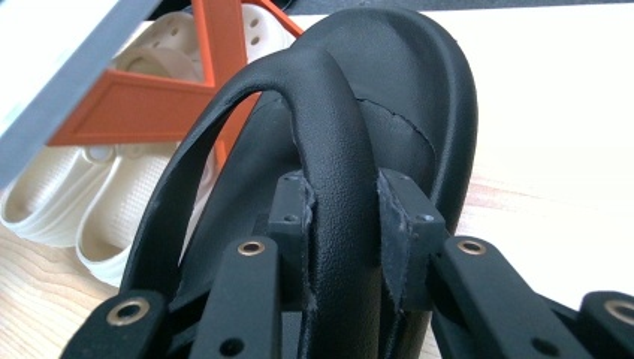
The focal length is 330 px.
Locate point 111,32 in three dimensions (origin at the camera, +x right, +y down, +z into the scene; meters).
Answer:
(-0.081, -0.058, 0.128)

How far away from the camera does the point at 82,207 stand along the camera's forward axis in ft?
0.899

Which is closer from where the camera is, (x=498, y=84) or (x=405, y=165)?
(x=405, y=165)

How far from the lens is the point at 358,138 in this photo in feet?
0.324

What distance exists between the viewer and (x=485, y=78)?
0.259 meters

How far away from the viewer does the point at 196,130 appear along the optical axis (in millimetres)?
162

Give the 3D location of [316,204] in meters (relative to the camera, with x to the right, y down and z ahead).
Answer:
(0.000, 0.007, 0.089)

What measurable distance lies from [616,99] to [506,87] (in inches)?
2.62

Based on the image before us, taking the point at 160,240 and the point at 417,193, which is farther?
the point at 160,240

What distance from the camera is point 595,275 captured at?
178 millimetres

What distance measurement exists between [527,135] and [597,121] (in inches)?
1.65

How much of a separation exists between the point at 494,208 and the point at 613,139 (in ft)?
0.285

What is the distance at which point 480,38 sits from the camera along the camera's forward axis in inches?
10.98

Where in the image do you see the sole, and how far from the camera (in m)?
(426, 96), 0.151 m

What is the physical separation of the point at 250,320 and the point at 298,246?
0.082 feet

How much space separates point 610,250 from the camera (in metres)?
0.181

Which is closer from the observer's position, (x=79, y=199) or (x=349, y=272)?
(x=349, y=272)

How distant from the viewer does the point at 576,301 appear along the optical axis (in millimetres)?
175
